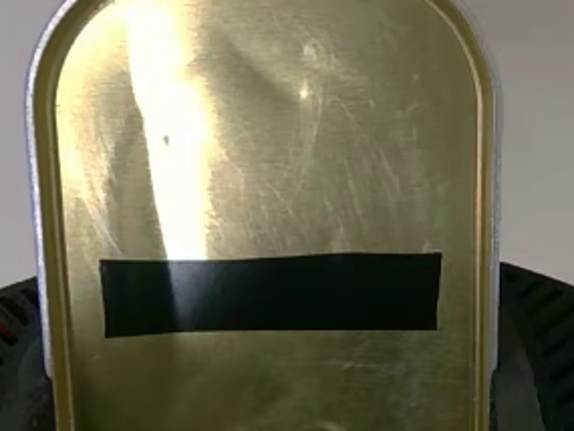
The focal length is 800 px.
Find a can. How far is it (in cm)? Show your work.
Position in the image: (262, 131)
Edges: (45, 338), (493, 332)
Size in pixels = √((493 − 45)² + (338 − 332)²) = 448 px
Real size ≈ 5.2 cm
Distance = focal length × real size / size in pixels = 800 × 5.2 / 448 = 9.3 cm
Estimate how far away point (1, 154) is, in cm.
28.1
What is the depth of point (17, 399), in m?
0.087
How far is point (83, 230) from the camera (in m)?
0.091
